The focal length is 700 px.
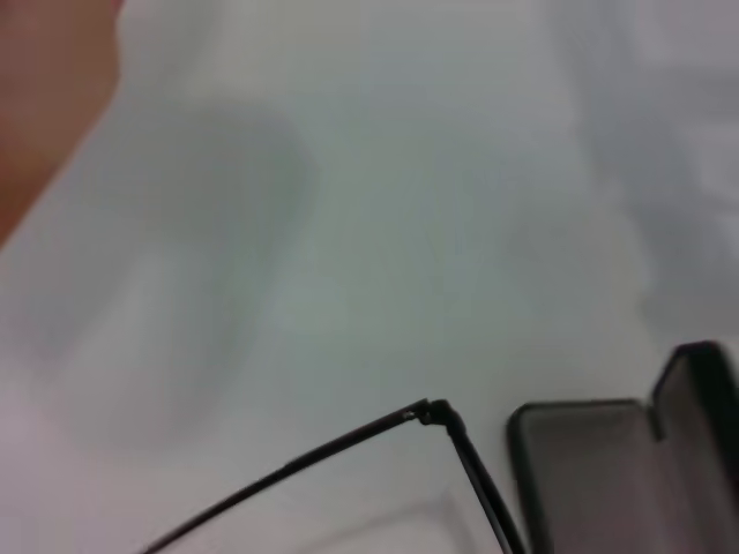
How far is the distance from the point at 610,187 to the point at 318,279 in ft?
0.604

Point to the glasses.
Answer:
(433,412)

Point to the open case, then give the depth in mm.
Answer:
[601,473], 304 mm

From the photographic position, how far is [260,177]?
1.087ft

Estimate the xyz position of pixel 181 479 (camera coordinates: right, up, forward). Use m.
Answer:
(-0.073, -0.076, 0.265)

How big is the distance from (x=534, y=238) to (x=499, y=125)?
7.1cm

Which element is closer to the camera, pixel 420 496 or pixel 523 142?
pixel 420 496

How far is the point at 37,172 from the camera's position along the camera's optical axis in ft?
0.985

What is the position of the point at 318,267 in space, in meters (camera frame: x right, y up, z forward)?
(-0.027, 0.005, 0.320)

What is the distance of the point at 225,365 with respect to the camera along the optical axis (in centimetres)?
28.8

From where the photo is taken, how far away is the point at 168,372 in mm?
280

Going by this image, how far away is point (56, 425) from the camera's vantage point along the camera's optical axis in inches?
10.24

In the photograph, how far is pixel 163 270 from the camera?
298 millimetres

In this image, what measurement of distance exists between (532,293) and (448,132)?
0.099 metres

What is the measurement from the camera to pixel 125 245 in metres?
0.297

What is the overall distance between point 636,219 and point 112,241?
274 millimetres

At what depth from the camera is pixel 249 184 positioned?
0.328 m

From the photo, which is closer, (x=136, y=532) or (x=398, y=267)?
(x=136, y=532)
